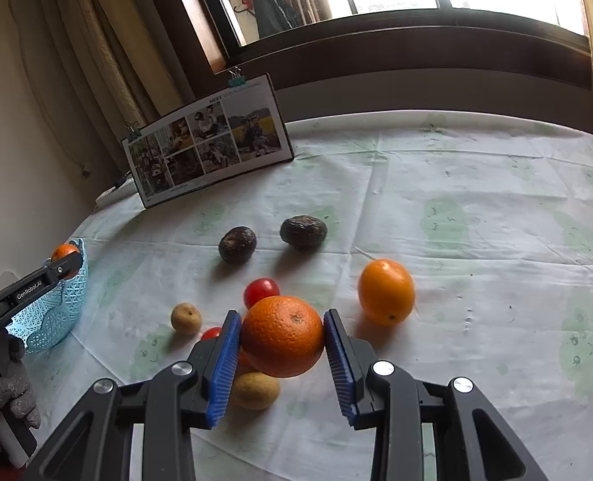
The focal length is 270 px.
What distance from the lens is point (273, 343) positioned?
10.4cm

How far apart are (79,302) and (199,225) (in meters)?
0.194

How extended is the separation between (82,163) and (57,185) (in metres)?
0.133

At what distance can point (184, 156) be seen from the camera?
0.409 meters

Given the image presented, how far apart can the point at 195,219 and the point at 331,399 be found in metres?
0.290

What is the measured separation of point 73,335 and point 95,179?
829 mm

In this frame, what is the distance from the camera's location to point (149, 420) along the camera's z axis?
0.048m

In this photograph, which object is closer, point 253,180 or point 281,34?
point 253,180

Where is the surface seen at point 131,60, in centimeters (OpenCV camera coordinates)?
(-51.6, -58.7, 60.4)

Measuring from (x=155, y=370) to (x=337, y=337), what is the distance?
17.2cm

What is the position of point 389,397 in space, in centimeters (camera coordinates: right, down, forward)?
(2.6, 4.2, 6.2)

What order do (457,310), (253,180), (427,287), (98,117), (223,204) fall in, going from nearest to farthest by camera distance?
(457,310) → (427,287) → (223,204) → (253,180) → (98,117)

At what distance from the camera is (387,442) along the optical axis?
0.046 metres

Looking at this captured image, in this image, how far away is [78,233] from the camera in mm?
524

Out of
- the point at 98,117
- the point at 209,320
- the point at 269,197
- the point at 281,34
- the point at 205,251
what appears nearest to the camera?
the point at 209,320

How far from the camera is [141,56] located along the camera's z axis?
604mm

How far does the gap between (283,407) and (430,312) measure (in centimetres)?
11.2

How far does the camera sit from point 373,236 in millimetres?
230

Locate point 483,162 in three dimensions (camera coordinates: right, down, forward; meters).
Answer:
(0.229, -0.097, 0.264)

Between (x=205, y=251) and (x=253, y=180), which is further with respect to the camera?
(x=253, y=180)

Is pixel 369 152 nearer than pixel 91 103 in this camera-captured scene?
Yes

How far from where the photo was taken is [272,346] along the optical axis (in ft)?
0.340

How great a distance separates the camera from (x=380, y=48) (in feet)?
1.740
